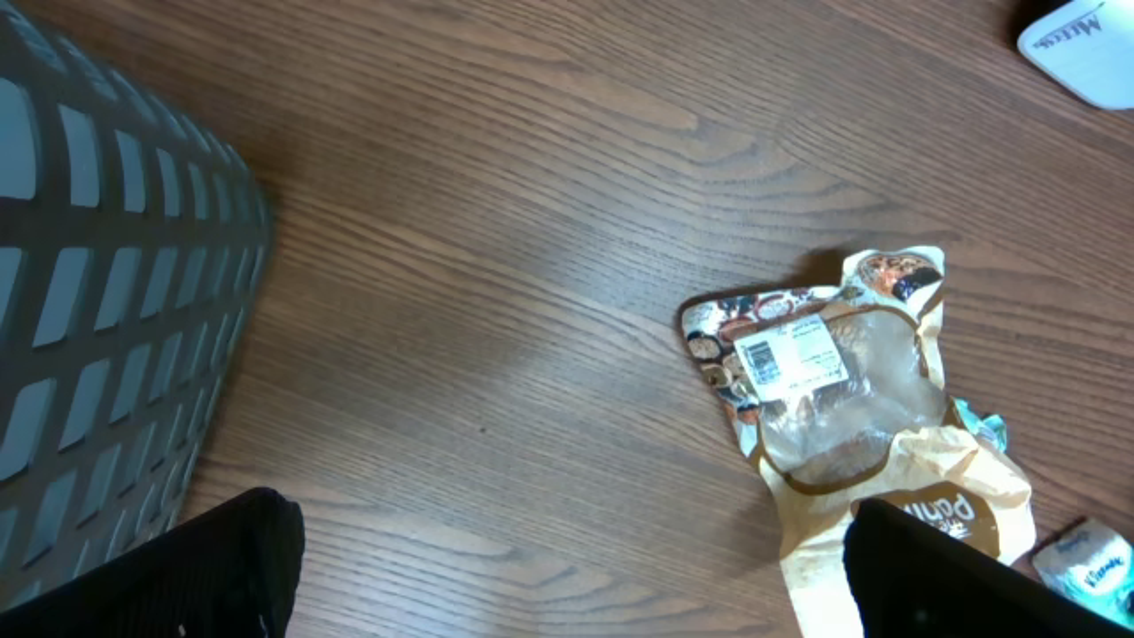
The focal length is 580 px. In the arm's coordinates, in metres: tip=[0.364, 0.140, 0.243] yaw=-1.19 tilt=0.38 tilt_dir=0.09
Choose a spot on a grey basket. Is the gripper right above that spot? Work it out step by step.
Grey basket: pixel (135, 227)
Where the gripper would land: (521, 337)
Gap right in the picture ≈ -0.115 m
Gap up in the picture ≈ 0.052 m
Picture right, in the arm's axes = (cos(yaw), sin(yaw)) = (cos(-1.19), sin(-1.19)) = (0.372, -0.928)
Picture up, in the arm's axes = (-sin(yaw), cos(yaw)) = (0.928, 0.372)
Move = gap right * picture right + gap up * picture up = -0.115 * (0.372, -0.928) + 0.052 * (0.928, 0.372) = (0.005, 0.126) m
Goal = tip + move = (0.364, 0.140) + (0.005, 0.126) = (0.369, 0.266) m
Distance to move = sqrt(0.005^2 + 0.126^2) = 0.126 m
Lined up (within 0.02 m)? 0.126 >= 0.02, so no
